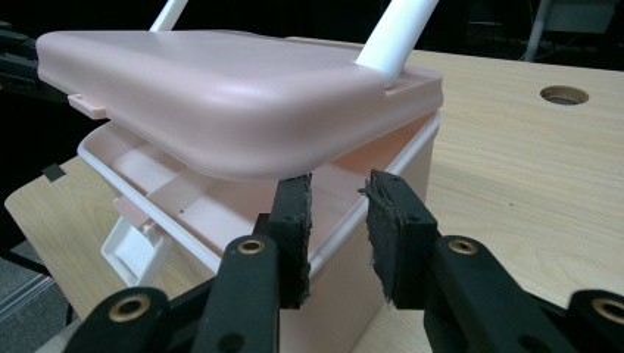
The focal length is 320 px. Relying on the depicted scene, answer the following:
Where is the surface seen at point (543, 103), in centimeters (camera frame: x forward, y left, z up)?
(39.4, -28.8, 9.0)

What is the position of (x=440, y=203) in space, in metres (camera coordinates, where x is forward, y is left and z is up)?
(0.302, -0.122, -0.026)

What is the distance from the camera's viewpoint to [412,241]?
71 millimetres

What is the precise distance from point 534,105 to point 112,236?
46.2 centimetres

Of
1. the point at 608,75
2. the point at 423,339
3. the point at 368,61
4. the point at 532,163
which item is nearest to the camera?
the point at 368,61

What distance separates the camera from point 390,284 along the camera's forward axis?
0.077 m

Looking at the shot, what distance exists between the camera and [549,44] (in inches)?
64.17

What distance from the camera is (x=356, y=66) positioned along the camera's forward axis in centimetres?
11.6

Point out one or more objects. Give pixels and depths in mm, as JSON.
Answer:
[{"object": "lid", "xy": [221, 96], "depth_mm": 84}]

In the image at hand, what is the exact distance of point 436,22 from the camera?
182.3 cm

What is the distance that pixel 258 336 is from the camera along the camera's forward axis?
0.047 metres

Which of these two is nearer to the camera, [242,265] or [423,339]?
[242,265]

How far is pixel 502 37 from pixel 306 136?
7.571ft

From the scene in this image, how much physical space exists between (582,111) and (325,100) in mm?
422

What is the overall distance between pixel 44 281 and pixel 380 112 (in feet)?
4.726

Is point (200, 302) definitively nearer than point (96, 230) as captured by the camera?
Yes

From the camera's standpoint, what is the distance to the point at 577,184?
0.963 feet

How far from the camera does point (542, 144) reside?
34.0cm
